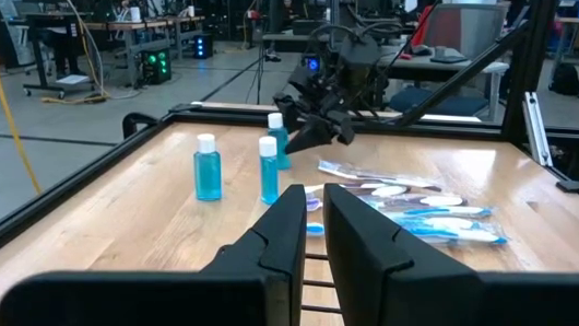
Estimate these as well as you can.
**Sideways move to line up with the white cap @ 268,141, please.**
0.025 m to the left.

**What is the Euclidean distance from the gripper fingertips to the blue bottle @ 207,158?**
0.369 m.

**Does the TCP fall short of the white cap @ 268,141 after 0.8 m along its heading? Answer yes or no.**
No.

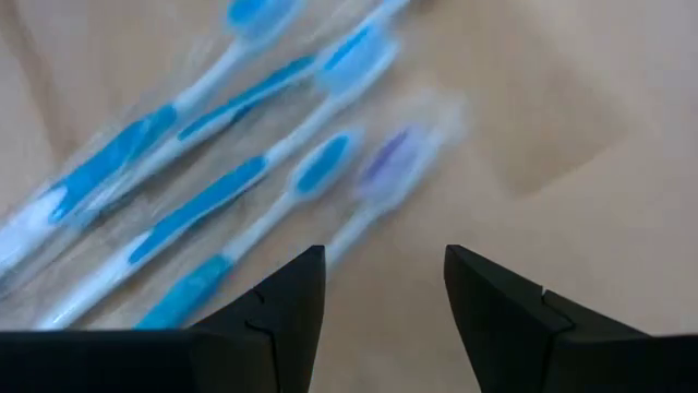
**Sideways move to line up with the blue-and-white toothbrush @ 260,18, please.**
0.050 m to the left.

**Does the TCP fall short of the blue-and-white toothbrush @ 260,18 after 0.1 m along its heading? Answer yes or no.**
No.

